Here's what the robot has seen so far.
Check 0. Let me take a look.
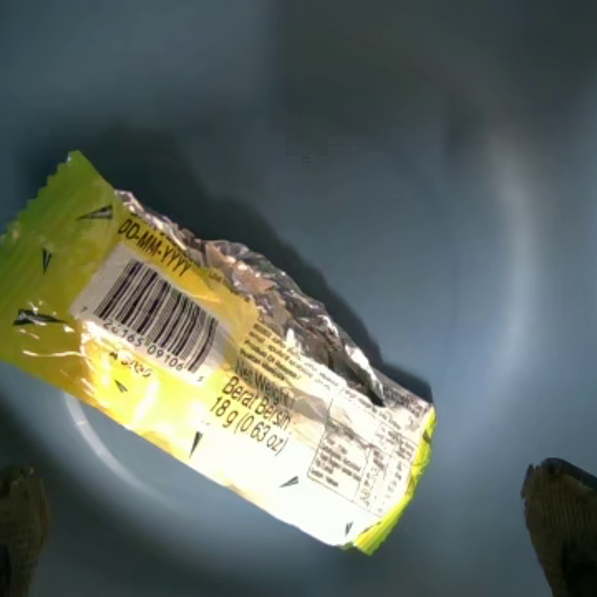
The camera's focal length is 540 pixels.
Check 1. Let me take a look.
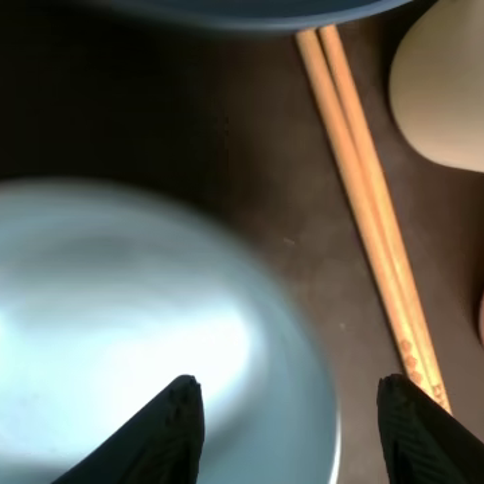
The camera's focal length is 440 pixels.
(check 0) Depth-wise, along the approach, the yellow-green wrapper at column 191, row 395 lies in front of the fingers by 1 inch.
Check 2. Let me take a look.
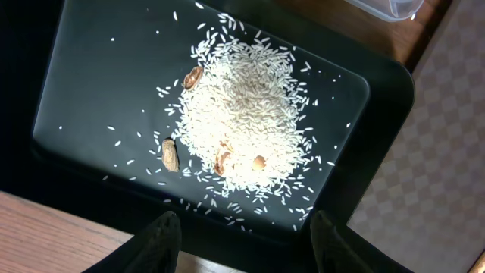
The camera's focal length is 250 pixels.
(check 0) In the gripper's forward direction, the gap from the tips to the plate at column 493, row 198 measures 3 inches.
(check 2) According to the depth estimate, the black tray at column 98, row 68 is 8 inches from the camera.
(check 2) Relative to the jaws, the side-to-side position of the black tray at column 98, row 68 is 5 inches to the left.
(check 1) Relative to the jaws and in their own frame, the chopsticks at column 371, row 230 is 1 inch to the right, 0 inches up and 3 inches forward.
